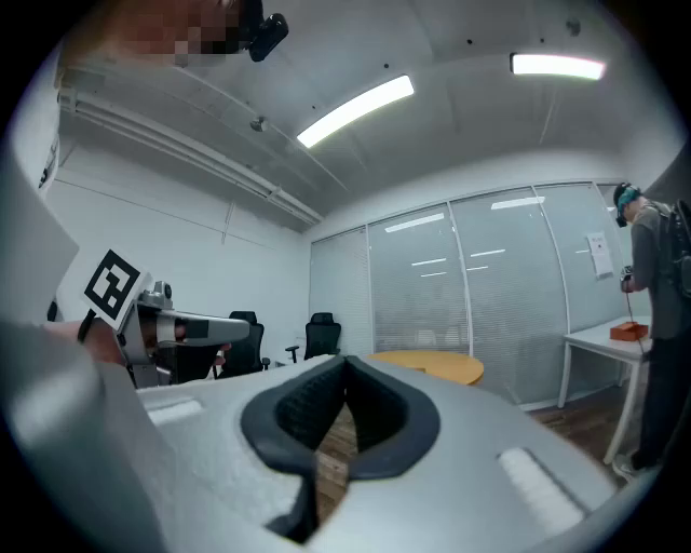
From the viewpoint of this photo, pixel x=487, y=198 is 1.44 m away.
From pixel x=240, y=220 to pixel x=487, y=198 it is 3.28 m.
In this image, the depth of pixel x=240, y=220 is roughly 2.11 m.
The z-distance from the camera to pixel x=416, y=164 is 2.01 m.
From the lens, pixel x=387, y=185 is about 2.23 m away.
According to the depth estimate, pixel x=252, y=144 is 1.95 m from the camera.
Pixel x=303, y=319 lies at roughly 2.62 m from the camera.
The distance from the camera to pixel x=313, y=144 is 1.51 m.
